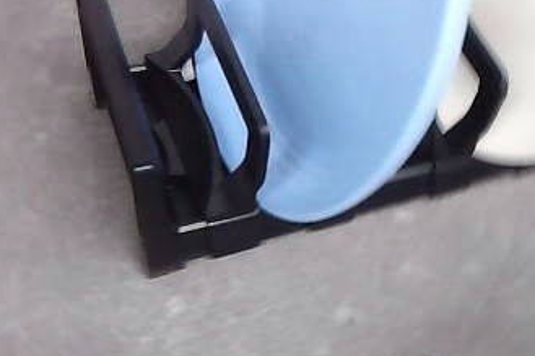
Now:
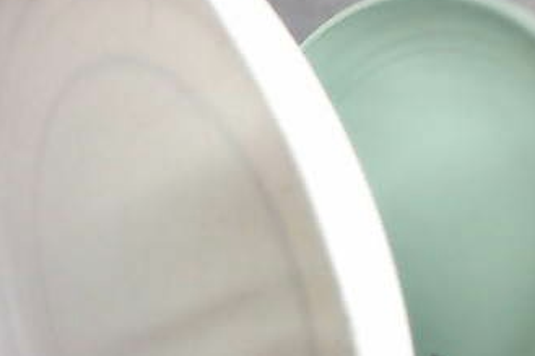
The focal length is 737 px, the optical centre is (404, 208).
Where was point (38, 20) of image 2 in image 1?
out of view
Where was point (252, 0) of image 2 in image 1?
out of view
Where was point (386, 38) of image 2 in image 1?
out of view
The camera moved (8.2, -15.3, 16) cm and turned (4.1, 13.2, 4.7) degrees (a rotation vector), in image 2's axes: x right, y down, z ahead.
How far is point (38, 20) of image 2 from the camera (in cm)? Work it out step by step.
In image 1: out of view, so can't triangulate
Depth ~ 17.4 cm
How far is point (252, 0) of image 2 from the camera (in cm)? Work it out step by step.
In image 1: out of view, so can't triangulate
Depth ~ 10.0 cm
